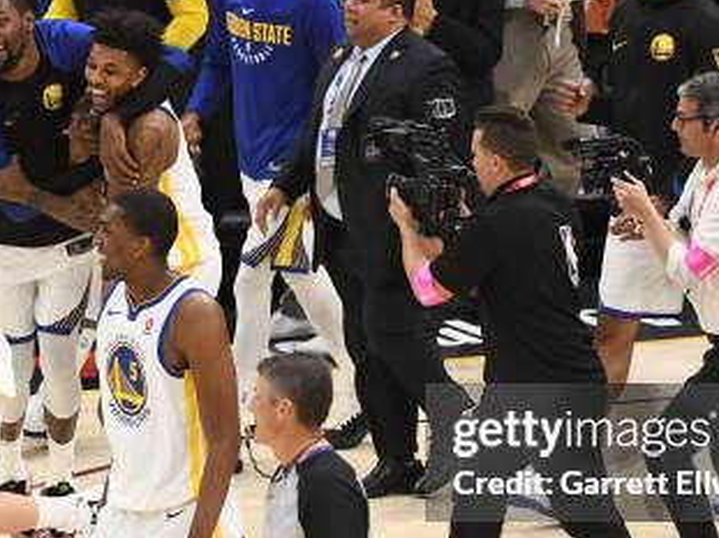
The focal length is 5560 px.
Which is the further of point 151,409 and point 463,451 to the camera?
point 463,451

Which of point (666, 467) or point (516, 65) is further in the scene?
point (516, 65)

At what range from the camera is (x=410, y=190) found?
16.9 metres

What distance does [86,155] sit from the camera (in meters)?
19.5

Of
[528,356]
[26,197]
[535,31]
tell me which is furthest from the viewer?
[535,31]

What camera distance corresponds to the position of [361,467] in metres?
21.5

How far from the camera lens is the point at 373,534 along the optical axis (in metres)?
19.6

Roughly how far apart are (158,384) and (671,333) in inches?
469

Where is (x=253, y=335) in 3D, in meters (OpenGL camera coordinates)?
(-0.41, -0.26, -21.46)

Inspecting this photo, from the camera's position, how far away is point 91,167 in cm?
1974

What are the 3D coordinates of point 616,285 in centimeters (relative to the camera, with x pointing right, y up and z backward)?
(95, -6, -2061)

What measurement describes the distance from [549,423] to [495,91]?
828 cm

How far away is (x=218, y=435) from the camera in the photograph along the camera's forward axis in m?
13.6

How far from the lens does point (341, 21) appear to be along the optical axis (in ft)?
70.0

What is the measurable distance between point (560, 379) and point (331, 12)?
4.95m

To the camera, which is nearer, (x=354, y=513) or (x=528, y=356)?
(x=354, y=513)

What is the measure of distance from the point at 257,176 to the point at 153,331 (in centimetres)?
783

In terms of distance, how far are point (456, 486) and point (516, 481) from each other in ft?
3.31

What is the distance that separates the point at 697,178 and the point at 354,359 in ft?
10.1

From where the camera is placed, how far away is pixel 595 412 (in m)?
16.8

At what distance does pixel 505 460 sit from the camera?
668 inches

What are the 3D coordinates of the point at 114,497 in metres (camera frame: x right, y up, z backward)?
(-0.62, -0.58, -14.12)

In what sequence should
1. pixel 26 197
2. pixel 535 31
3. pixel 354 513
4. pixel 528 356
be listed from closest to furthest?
pixel 354 513, pixel 528 356, pixel 26 197, pixel 535 31
